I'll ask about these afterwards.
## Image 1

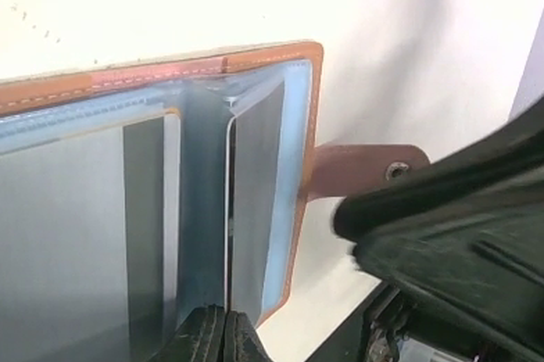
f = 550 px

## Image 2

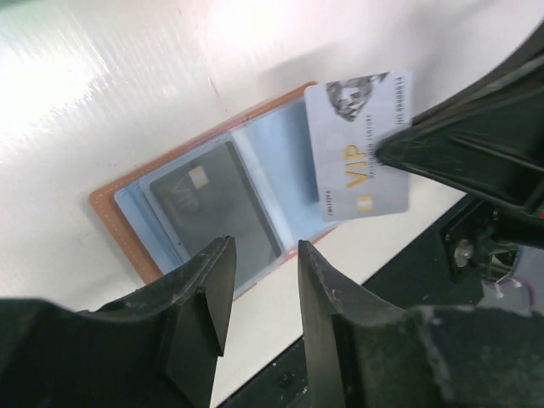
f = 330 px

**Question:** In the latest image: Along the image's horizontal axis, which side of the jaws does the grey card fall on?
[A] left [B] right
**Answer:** [B]

